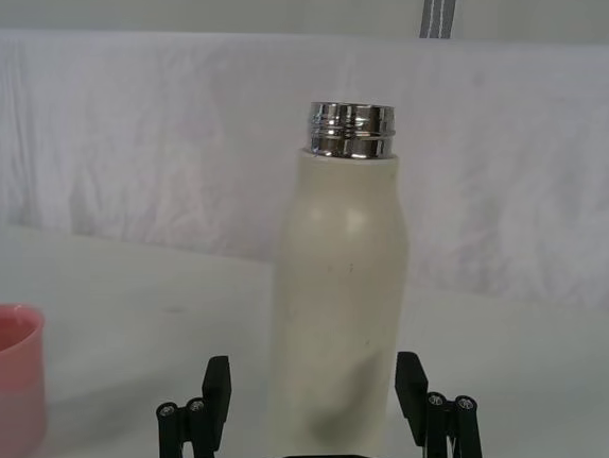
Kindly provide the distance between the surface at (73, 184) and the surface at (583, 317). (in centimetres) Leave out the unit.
77.3
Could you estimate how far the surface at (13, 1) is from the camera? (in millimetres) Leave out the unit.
862
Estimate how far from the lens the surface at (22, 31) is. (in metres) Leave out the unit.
0.655
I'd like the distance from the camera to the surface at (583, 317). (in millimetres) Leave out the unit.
499
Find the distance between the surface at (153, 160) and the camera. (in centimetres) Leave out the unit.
65.4
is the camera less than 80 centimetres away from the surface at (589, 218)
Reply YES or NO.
YES
